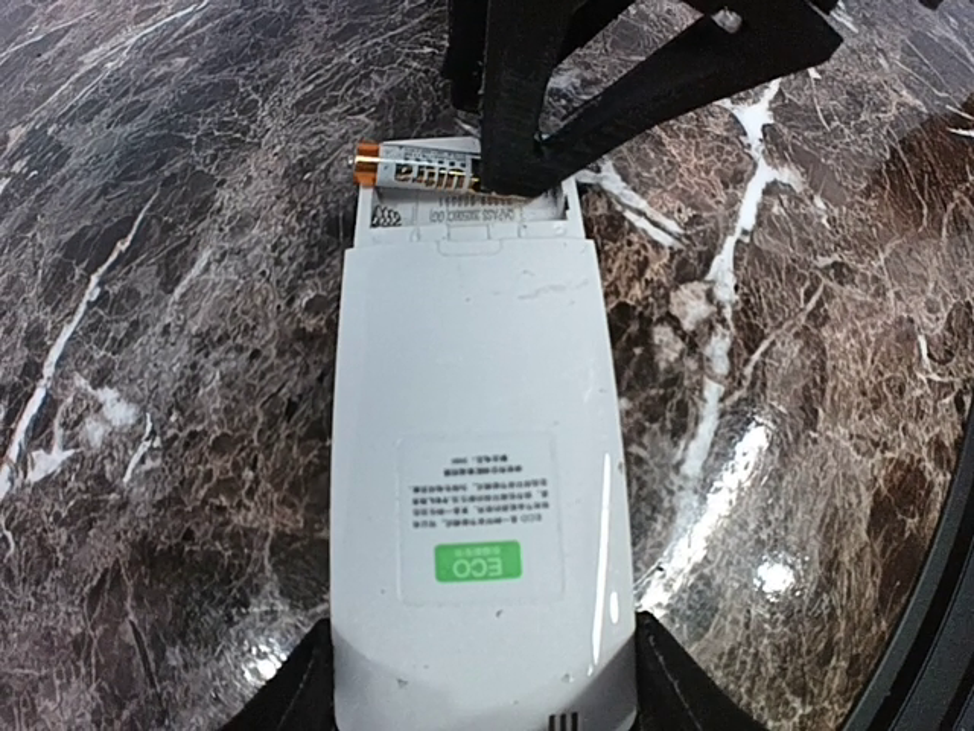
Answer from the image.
(1) From end to end, how long is the green sticker?
Solution: 1.5 centimetres
(2) Is the battery or the green sticker the nearer one?
Solution: The green sticker
